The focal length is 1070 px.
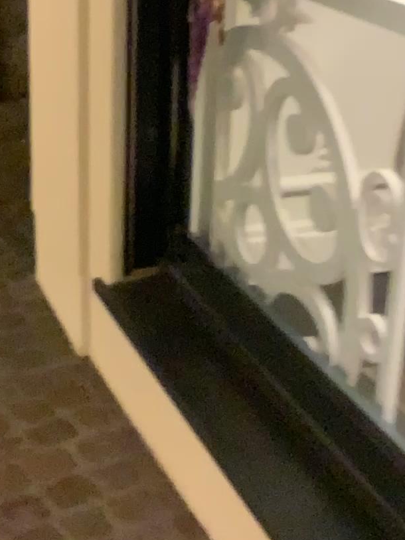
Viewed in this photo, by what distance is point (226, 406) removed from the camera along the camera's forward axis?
2.10 metres

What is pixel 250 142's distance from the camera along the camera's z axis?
2.39m

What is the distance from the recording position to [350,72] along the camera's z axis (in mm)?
2431

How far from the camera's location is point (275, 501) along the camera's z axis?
1854mm

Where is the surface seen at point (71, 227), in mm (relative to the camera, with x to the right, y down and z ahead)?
(-336, -109, 2731)

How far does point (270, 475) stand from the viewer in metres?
1.91

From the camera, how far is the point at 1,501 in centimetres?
223

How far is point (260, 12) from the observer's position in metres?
2.13

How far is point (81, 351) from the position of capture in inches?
110

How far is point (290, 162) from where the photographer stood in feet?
7.68

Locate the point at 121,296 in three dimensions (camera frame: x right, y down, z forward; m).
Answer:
(-0.19, 0.06, 2.50)
